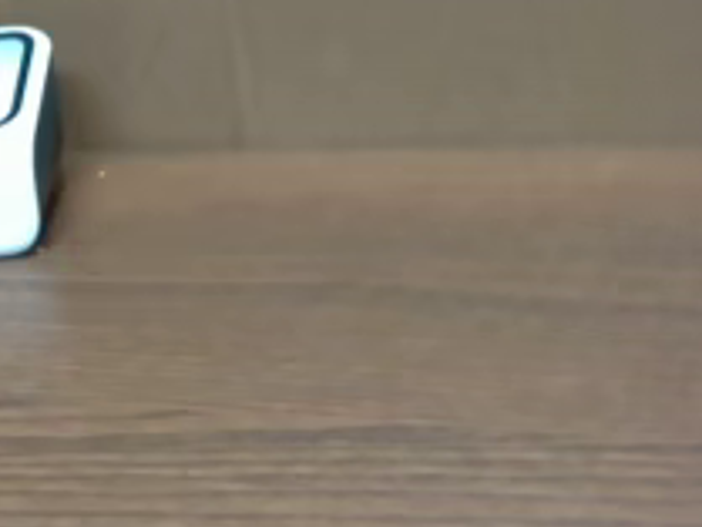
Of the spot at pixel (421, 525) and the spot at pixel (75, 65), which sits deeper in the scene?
The spot at pixel (75, 65)

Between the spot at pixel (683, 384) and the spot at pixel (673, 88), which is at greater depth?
The spot at pixel (673, 88)

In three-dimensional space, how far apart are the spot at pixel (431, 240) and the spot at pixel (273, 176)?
12.0 centimeters

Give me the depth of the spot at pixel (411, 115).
63.9 centimeters

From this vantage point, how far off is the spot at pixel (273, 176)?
62.1 centimeters

